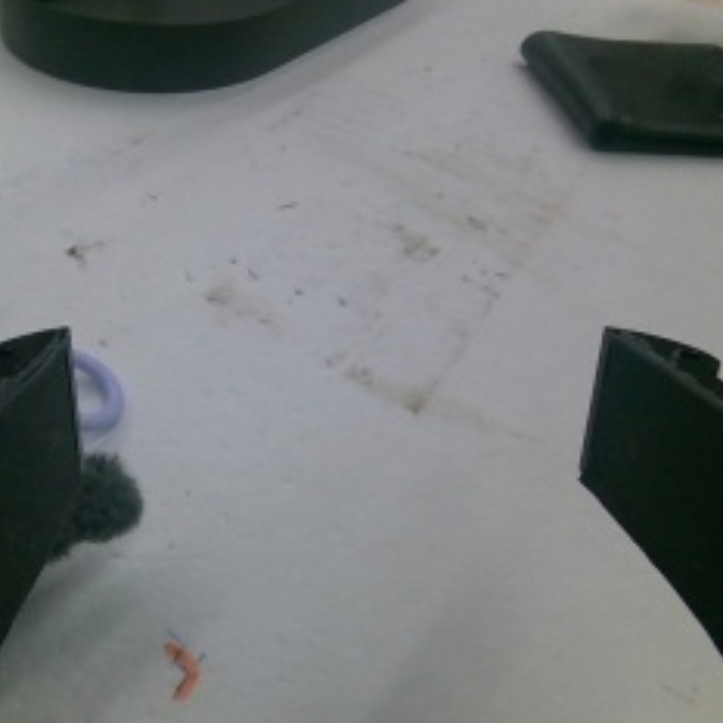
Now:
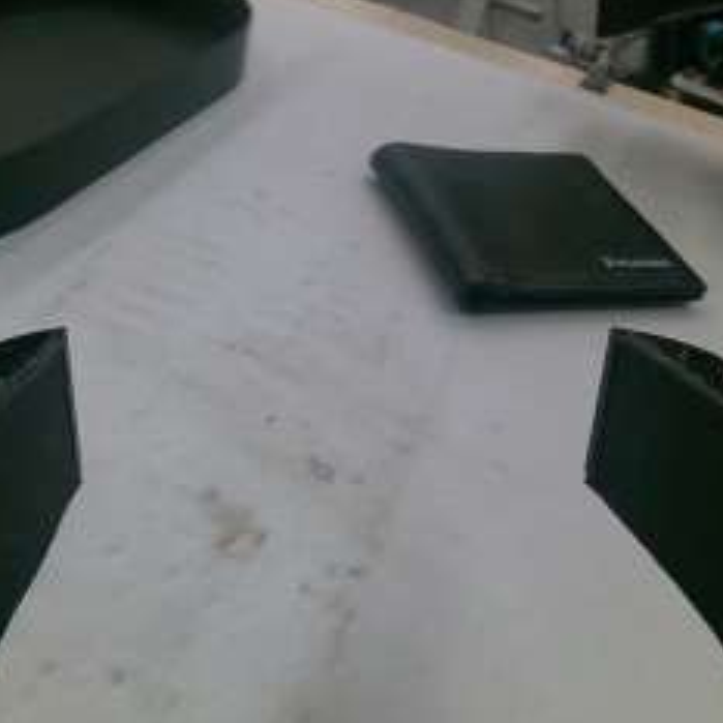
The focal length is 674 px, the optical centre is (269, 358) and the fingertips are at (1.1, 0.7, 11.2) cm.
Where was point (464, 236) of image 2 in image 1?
[599, 90]
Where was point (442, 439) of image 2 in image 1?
[571, 217]
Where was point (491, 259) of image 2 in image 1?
[622, 107]
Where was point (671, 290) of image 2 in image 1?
out of view
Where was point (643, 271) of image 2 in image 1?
out of view
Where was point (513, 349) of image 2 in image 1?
[635, 174]
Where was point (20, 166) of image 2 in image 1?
[256, 27]
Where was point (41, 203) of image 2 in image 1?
[266, 61]
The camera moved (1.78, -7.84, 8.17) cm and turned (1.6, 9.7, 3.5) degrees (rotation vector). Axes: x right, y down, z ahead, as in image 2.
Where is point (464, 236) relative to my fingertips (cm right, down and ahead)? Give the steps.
Same point in image 1: (599, 90)
Lens distortion: small
Without the rotation = (599, 90) rotated by (-1.6, -9.7, -3.5) degrees = (450, 112)
Parallax in y = 112 - 236 = -124 px
Pixels from centre = 112 - 358 = -246 px
Depth = (focal length * move down - pixels from centre * move ahead) / parallax = (674 * (-7.84) - (-246) * 8.17) / (-124) = (-5284.16 - (-2009.82)) / (-124) = -3274.34 / (-124) = 26.4 cm
Right of the camera = (x - centre x) * depth / focal length = (464 - 269) * 26.4 / 674 = 7.6 cm
Down from the camera = (y - centre y) * depth / focal length = (236 - 358) * 26.4 / 674 = -4.8 cm
Offset = (right, down, depth) - fingertips = (7.6, -4.8, 26.4) - (1.1, 0.7, 11.2) = (6.5, -5.5, 15.2) cm
Would closing now pinch that exact spot? no
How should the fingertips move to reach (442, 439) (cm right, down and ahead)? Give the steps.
Same point in image 1: (571, 217)
Lens distortion: small
Without the rotation = (571, 217) rotated by (-1.6, -9.7, -3.5) degrees = (433, 230)
Parallax in y = 230 - 439 = -209 px
Pixels from centre = 230 - 358 = -128 px
Depth = (focal length * move down - pixels from centre * move ahead) / parallax = (674 * (-7.84) - (-128) * 8.17) / (-209) = (-5284.16 - (-1045.76)) / (-209) = -4238.4 / (-209) = 20.3 cm
Right of the camera = (x - centre x) * depth / focal length = (442 - 269) * 20.3 / 674 = 5.2 cm
Down from the camera = (y - centre y) * depth / focal length = (439 - 358) * 20.3 / 674 = 2.4 cm
Offset = (right, down, depth) - fingertips = (5.2, 2.4, 20.3) - (1.1, 0.7, 11.2) = (4.1, 1.7, 9.1) cm
Would closing now pinch that exact spot? no
